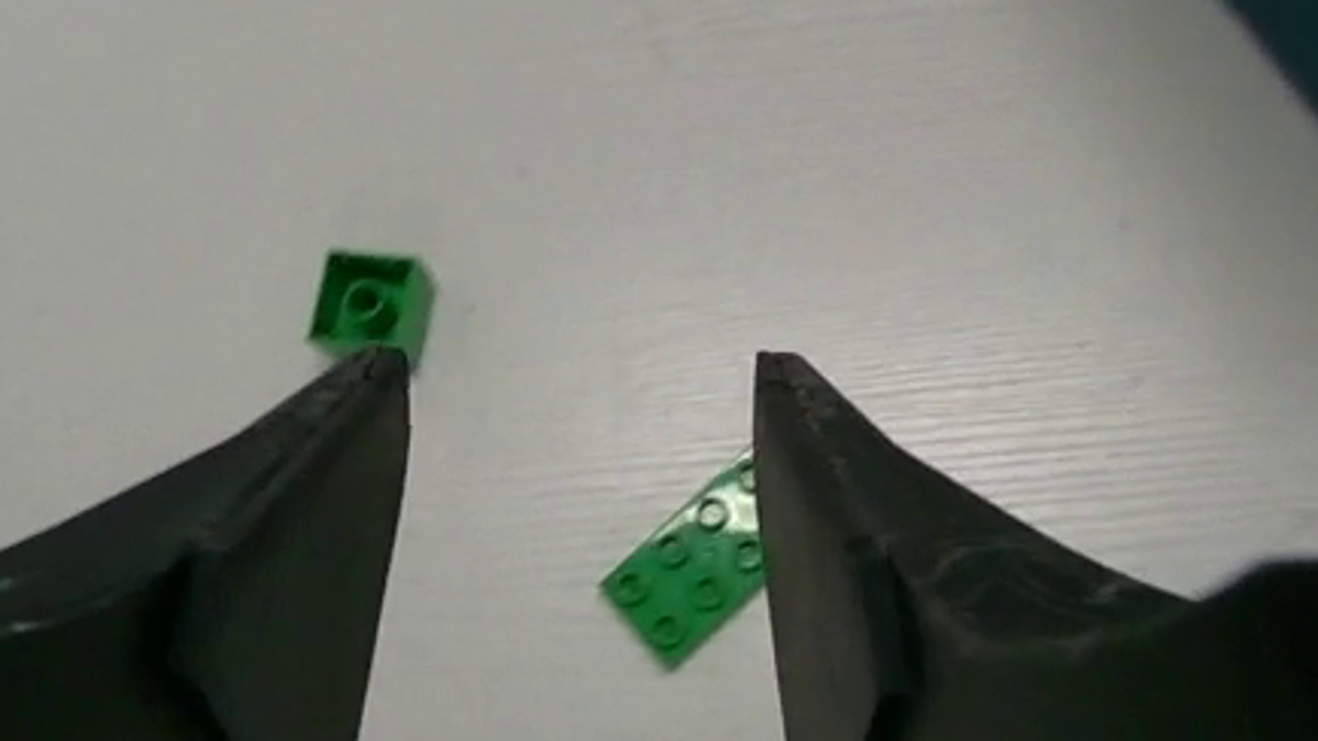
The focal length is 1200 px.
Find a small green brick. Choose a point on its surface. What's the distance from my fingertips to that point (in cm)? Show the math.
Where the fingertips would meet: pixel (575, 376), depth ≈ 14.9 cm
Small green brick: pixel (372, 299), depth ≈ 39.4 cm
Ahead = object depth - fingertip depth = 39.4 - 14.9 = 24.5 cm
Right of the fingertips ≈ -7.6 cm
Down from the fingertips ≈ 0.2 cm
Straight-line distance = sqrt(ahead^2 + right^2 + down^2) = sqrt(24.5^2 + (-7.6)^2 + 0.2^2) = 25.7 cm
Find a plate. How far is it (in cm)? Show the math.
Location: (696, 572)
Opposite edges: (670, 520), (745, 604)
Size in pixels = sqrt((745 - 670)^2 + (604 - 520)^2) = 113 px
Real size ≈ 3.2 cm
Distance from the camera = focal length * real size / size in pixels = 1200 * 3.2 / 113 = 34.0 cm
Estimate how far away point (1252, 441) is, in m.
0.351
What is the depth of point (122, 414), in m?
0.407
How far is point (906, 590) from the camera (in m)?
0.075
